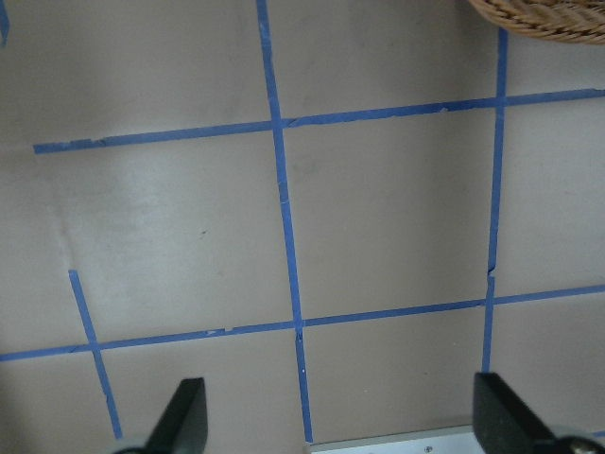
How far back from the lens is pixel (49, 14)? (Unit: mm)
411 millimetres.
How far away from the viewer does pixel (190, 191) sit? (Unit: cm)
47.5 centimetres.
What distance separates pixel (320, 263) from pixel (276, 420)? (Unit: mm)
232 millimetres.
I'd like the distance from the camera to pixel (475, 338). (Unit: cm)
56.1 centimetres.
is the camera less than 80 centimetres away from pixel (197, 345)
Yep.
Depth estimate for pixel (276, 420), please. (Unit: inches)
22.9 inches.
